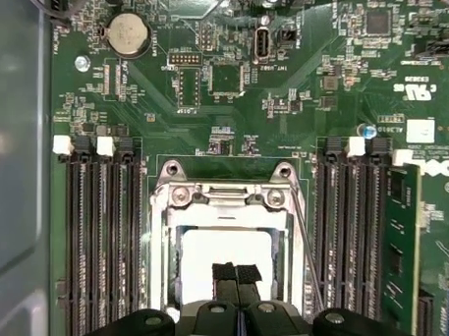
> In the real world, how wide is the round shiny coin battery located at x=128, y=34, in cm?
2.0 cm.
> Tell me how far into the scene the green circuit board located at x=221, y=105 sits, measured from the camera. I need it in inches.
7.6 in.
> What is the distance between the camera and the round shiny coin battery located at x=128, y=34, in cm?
18.8 cm.
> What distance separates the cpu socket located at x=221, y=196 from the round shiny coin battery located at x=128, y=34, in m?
0.090 m.
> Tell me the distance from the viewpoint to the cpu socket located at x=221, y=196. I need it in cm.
18.8 cm.
